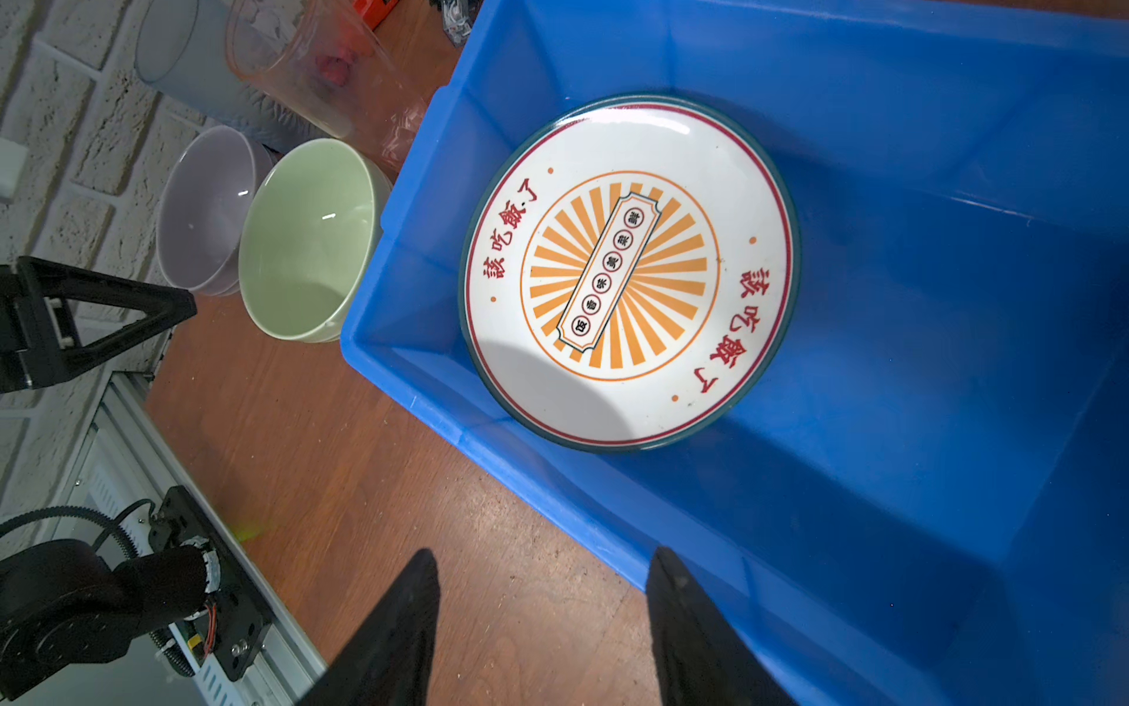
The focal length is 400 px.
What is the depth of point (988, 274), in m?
0.203
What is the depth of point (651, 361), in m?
0.234
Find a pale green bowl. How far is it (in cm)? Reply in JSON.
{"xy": [311, 226], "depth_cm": 39.2}
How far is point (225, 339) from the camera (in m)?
0.459
